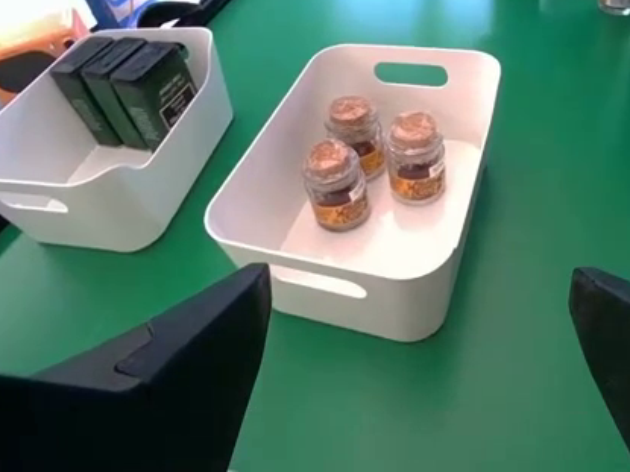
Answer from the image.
Tell me the move, in the camera's own directions (left/right, up/down, forward/back), that brings the white tray located at (362, 280) to where the lid located at (415, 125) is. A rough figure will do.
right: 4 cm / up: 9 cm / forward: 9 cm

Check this for me: is the jar located at (334, 178) narrower than 2 cm?
no

Which way does the jar located at (334, 178) have to go in the picture to reach the white tray located at (362, 280)? Up or down?
down

